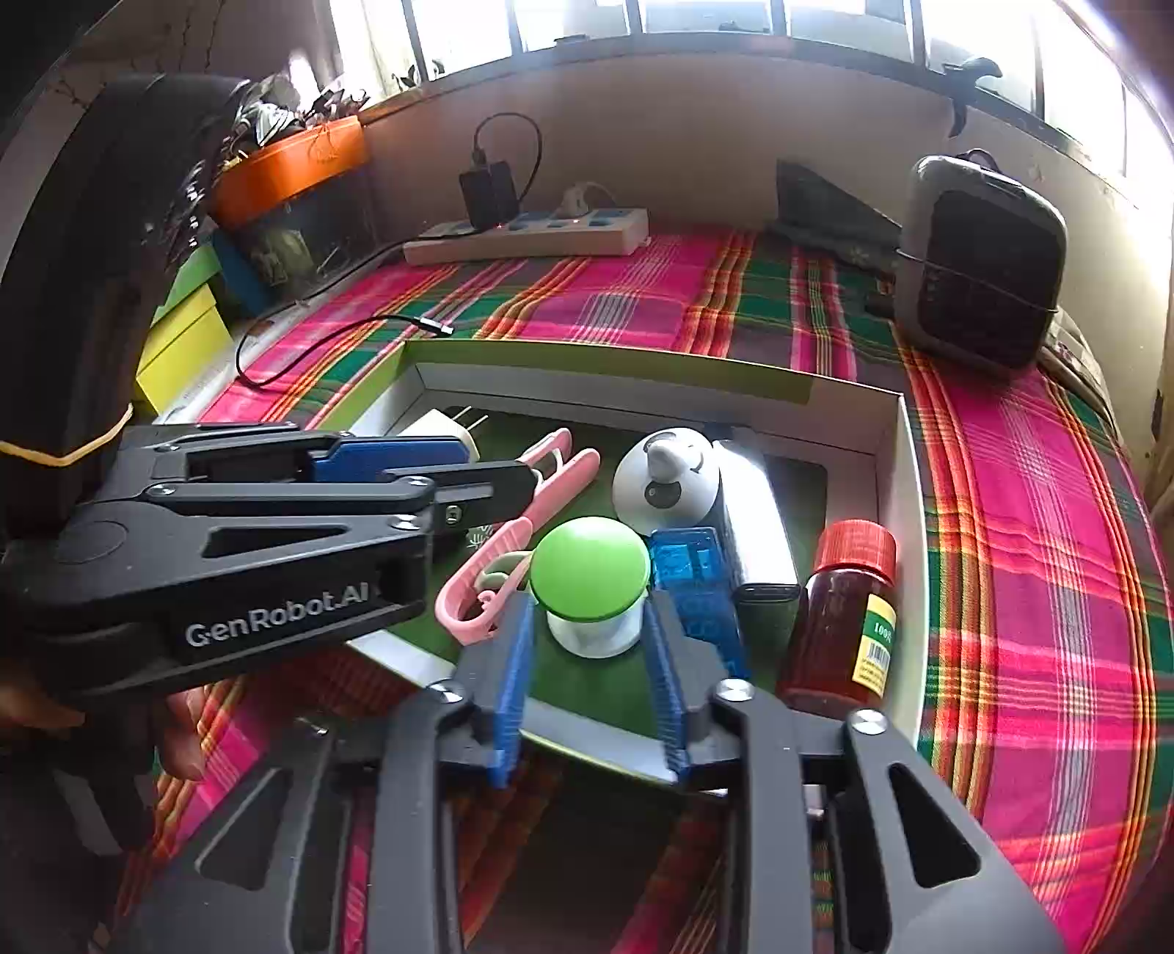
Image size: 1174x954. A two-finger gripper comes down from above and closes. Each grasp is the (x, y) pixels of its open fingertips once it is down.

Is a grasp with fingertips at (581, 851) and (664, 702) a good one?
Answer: Yes

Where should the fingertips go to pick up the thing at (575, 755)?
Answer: [[585, 811], [619, 730]]

